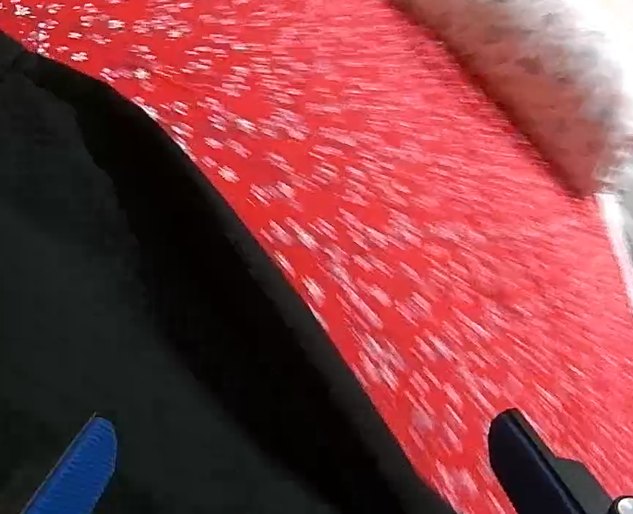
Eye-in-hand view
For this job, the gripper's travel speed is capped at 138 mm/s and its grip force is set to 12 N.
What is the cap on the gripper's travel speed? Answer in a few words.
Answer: 138 mm/s
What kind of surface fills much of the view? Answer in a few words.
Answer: A red cloth with small white flowers
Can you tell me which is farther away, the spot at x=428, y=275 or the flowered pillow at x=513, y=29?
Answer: I'd go with the flowered pillow at x=513, y=29.
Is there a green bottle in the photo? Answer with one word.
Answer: No
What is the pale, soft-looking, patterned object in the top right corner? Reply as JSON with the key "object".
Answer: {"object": "pillow"}
